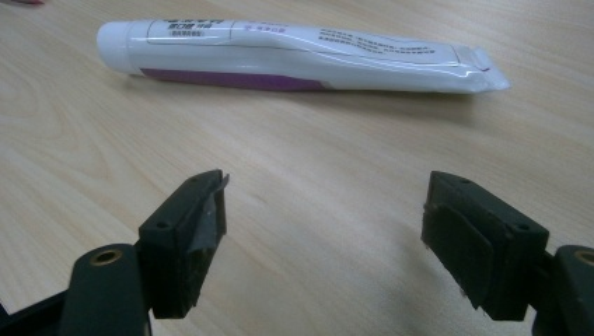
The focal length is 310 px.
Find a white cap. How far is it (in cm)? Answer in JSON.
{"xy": [112, 35], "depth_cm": 15.8}
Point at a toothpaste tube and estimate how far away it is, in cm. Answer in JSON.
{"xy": [226, 52], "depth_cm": 15.0}
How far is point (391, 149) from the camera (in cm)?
14.0
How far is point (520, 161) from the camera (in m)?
0.130
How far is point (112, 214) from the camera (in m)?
0.141
